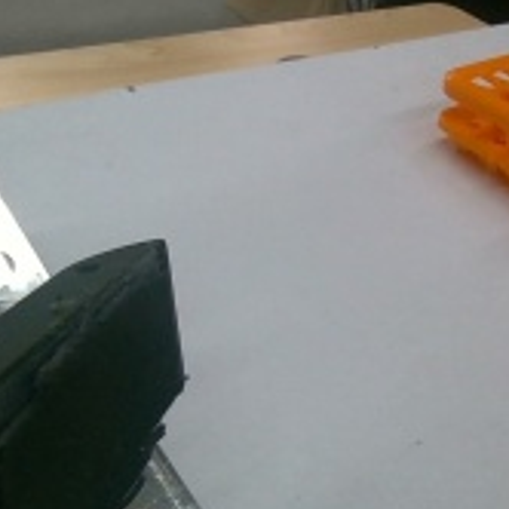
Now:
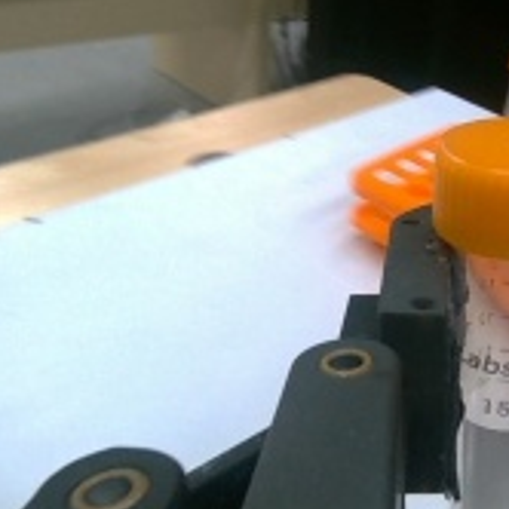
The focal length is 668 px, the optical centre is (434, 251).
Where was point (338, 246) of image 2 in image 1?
[423, 148]
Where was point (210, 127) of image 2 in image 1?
[295, 33]
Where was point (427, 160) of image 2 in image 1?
out of view
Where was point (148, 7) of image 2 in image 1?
out of view
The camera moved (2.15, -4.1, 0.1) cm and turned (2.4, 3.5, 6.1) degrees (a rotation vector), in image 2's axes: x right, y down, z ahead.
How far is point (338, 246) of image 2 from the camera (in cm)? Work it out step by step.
Match in image 1: (423, 148)
Lens distortion: small
Without the rotation = (423, 148) rotated by (-2.4, -3.5, -6.1) degrees = (373, 180)
Parallax in y = 180 − 246 = -66 px
Pixels from centre = 180 − 251 = -71 px
Depth = (focal length × move down − pixels from centre × move ahead) ÷ parallax = (668 × (-4.1) − (-71) × 0.1) ÷ (-66) = (-2738.8 − (-7.1)) ÷ (-66) = -2731.7 ÷ (-66) = 41.4 cm
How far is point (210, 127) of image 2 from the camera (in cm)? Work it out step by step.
Match in image 1: (295, 33)
Lens distortion: small
Without the rotation = (295, 33) rotated by (-2.4, -3.5, -6.1) degrees = (233, 79)
Parallax in y = 79 − 127 = -48 px
Pixels from centre = 79 − 251 = -172 px
Depth = (focal length × move down − pixels from centre × move ahead) ÷ parallax = (668 × (-4.1) − (-172) × 0.1) ÷ (-48) = (-2738.8 − (-17.2)) ÷ (-48) = -2721.6 ÷ (-48) = 56.7 cm
